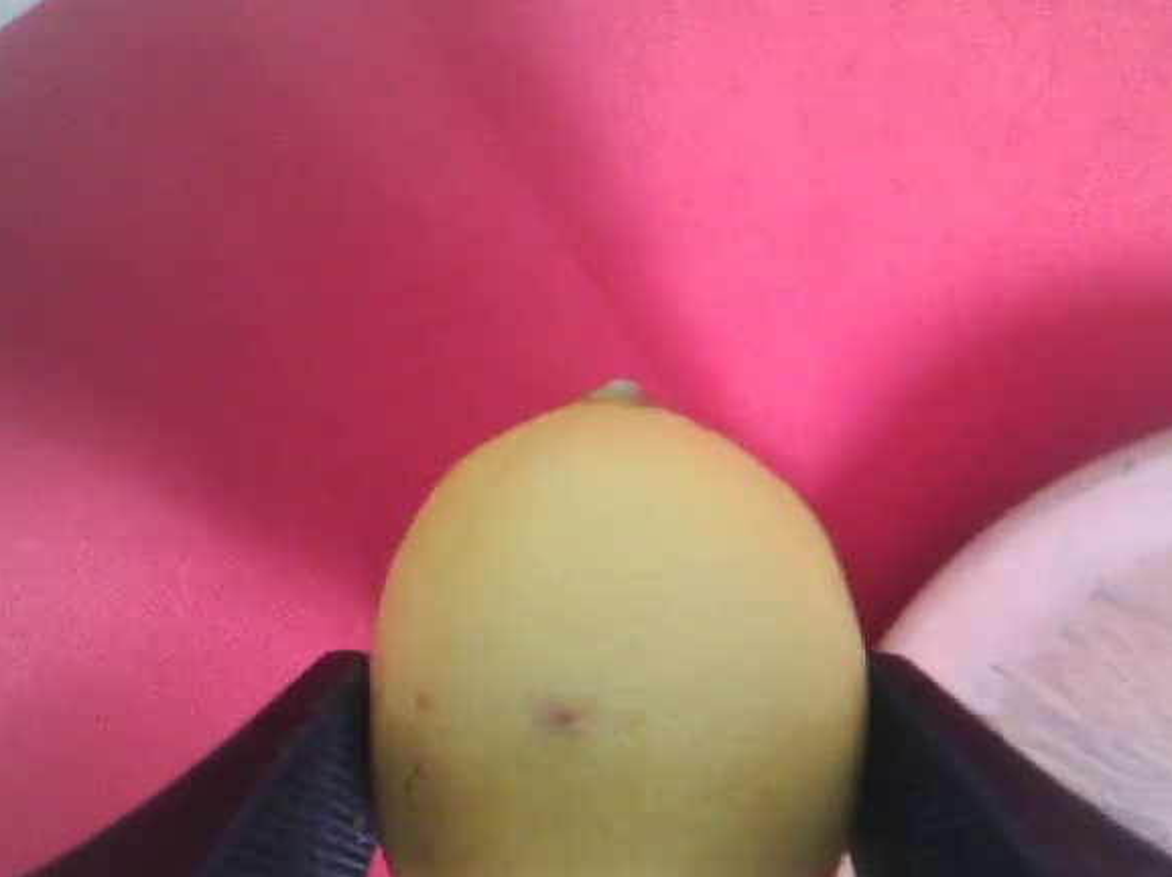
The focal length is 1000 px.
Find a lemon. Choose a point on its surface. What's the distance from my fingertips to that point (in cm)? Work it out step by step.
Where the fingertips would meet: pixel (621, 729), depth ≈ 12.0 cm
Lemon: pixel (620, 660), depth ≈ 9.2 cm
Forward = object depth - fingertip depth = 9.2 - 12.0 = -2.8 cm
Right of the fingertips ≈ 0.0 cm
Down from the fingertips ≈ -1.4 cm
Total distance = sqrt(forward^2 + right^2 + down^2) = sqrt((-2.8)^2 + 0.0^2 + (-1.4)^2) = 3.1 cm
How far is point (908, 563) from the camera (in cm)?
13.8
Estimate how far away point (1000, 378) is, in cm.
13.9
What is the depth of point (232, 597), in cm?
13.7
